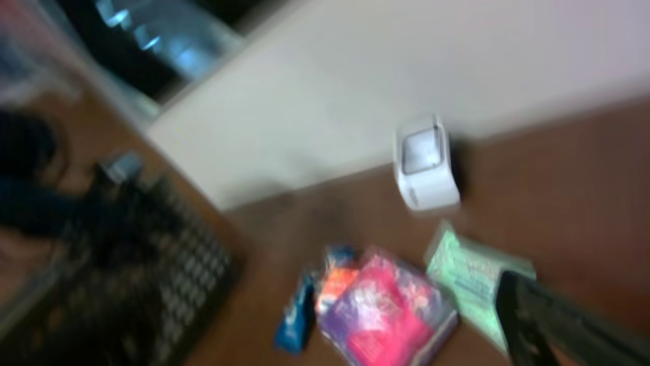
Packing a shelf left to right in the order shown in the photo, does the mint-green packet at pixel [465, 265] go in after or before the blue packet at pixel [291, 334]?
A) before
B) after
=> B
If this photo were rotated 180 degrees, which would then sit nearer the top edge, the blue packet at pixel [291, 334] or the mint-green packet at pixel [465, 265]?
A) the mint-green packet
B) the blue packet
=> B
If the image were flipped so that left becomes right, which side of the mint-green packet at pixel [465, 265] would the blue packet at pixel [291, 334] be on, left or right?
A) left
B) right
=> B
